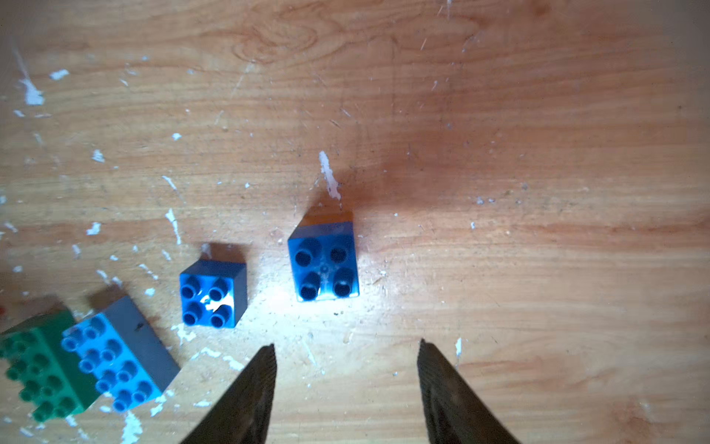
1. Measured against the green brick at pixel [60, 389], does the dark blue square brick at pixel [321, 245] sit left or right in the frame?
right
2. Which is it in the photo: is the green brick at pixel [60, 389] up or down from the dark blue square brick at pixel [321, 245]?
down
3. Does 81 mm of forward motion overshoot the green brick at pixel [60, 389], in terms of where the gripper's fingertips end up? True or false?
True
